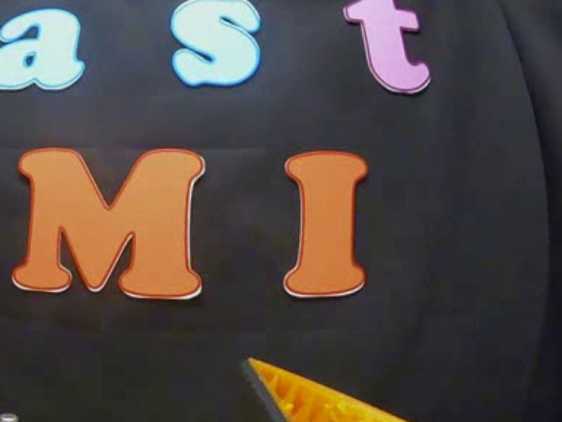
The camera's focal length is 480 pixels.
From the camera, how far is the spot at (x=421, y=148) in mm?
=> 1051 mm
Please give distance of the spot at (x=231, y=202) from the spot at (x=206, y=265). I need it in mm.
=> 147 mm
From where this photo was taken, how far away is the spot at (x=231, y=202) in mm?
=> 934 mm
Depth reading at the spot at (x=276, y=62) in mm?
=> 1018 mm
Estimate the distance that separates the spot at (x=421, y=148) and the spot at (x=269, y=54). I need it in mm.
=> 415 mm
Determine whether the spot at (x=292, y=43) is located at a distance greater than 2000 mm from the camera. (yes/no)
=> no
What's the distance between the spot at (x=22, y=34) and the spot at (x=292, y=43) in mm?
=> 638 mm
